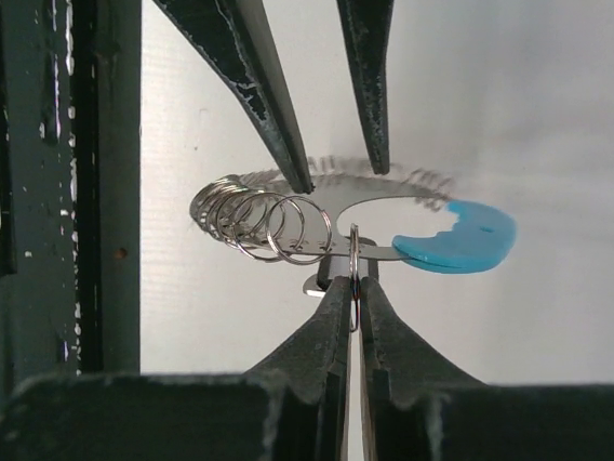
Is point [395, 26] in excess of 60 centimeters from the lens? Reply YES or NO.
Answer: NO.
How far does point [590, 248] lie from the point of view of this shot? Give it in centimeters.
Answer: About 32 centimeters.
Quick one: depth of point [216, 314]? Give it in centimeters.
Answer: About 34 centimeters.
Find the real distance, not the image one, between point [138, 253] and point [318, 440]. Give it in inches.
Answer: About 12 inches.
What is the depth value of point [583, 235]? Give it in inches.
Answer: About 12 inches.
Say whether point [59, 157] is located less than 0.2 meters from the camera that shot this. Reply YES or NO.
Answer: NO.
